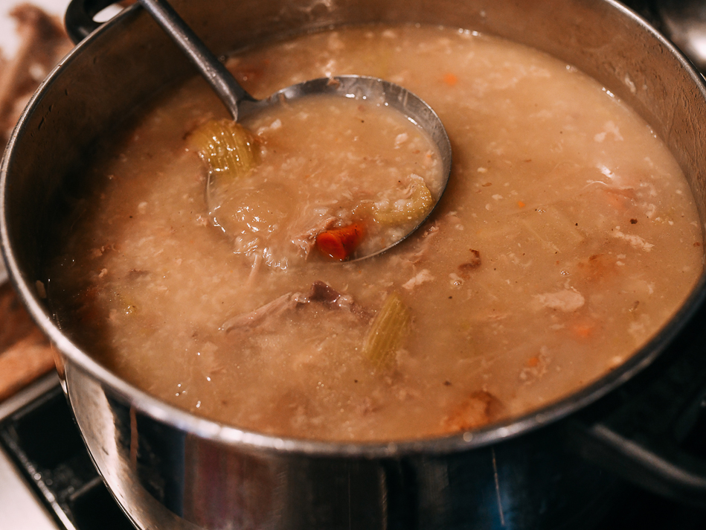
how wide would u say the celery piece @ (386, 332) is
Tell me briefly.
Maybe 0.6 inches.
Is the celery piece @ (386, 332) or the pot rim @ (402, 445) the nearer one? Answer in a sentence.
I'd say the pot rim.
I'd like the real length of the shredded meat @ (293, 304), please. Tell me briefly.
2.2 inches.
